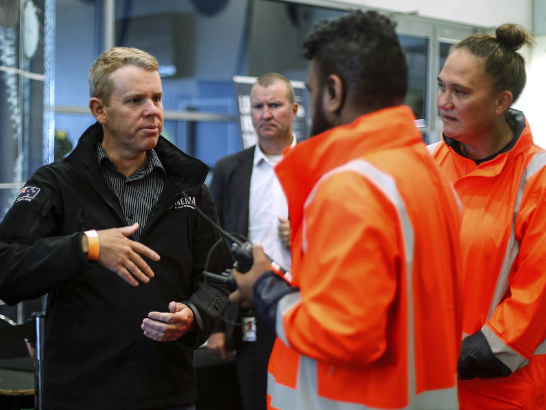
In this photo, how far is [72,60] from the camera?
7860mm

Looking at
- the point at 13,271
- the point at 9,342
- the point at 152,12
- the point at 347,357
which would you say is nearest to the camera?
the point at 347,357

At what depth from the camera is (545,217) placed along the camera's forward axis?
184 centimetres

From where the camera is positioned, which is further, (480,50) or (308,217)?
(480,50)

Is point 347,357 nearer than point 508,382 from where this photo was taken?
Yes

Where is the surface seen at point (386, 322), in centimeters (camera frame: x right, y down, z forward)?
(21, 22, 128)

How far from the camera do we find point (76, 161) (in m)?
1.94

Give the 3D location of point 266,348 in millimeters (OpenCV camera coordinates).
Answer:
(-29, 664, 3170)

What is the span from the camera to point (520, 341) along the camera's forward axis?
183 cm

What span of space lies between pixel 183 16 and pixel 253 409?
7.69 m

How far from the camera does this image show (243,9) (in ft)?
35.4

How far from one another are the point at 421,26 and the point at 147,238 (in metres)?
5.58

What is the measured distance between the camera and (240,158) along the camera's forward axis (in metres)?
3.48

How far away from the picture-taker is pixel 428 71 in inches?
281

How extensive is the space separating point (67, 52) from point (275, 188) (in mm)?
5293

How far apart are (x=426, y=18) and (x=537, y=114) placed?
1833mm

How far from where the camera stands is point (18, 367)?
3052 millimetres

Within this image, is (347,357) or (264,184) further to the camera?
(264,184)

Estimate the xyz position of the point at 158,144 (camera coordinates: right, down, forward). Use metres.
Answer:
(-0.36, -0.19, 2.14)

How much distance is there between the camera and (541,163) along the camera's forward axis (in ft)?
6.24

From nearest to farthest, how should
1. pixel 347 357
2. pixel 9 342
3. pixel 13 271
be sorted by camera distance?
pixel 347 357 → pixel 13 271 → pixel 9 342

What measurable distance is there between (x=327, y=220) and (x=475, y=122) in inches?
36.5

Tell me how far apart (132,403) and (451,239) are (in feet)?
3.26
